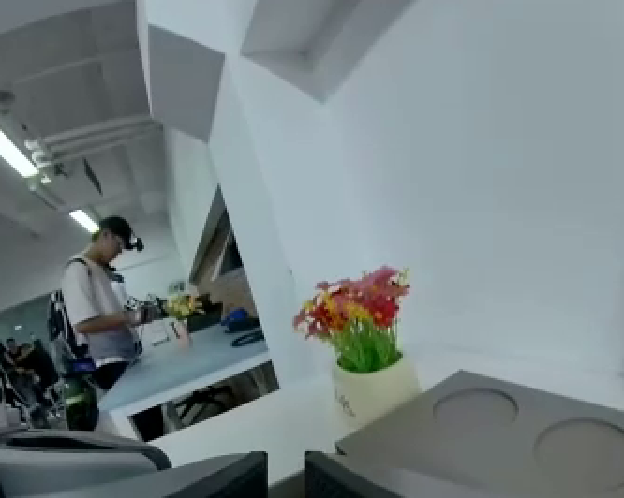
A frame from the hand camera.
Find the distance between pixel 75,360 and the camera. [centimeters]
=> 108.4 cm
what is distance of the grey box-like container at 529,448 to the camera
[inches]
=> 5.9 in
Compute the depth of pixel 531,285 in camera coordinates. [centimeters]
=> 34.1 cm
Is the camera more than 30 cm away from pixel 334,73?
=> yes
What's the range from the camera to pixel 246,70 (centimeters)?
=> 59.9 cm
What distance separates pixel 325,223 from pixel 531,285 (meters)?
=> 0.391 m
